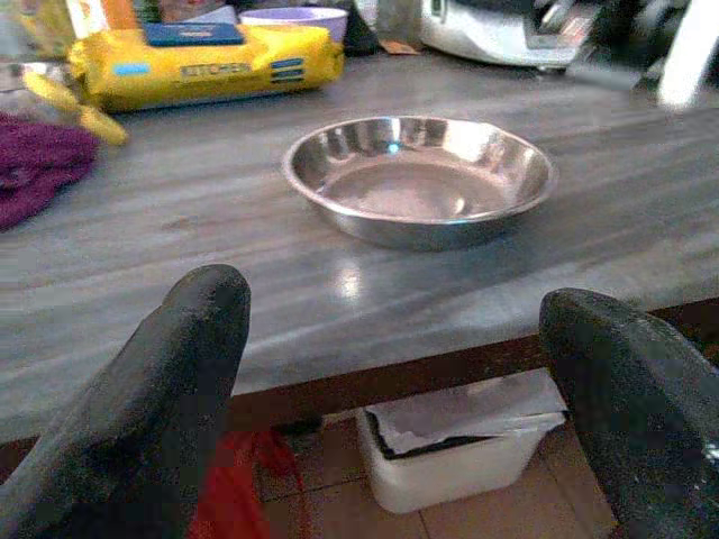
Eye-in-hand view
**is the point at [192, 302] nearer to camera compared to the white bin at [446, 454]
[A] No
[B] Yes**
B

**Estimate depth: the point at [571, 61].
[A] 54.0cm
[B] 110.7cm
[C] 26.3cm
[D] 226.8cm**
A

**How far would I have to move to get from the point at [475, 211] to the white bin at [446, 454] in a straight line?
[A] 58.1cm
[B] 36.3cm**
A

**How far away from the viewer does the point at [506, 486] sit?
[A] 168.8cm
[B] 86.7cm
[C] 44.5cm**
B

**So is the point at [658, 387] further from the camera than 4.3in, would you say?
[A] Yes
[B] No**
B

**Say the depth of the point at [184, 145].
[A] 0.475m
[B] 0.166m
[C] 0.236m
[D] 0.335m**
D

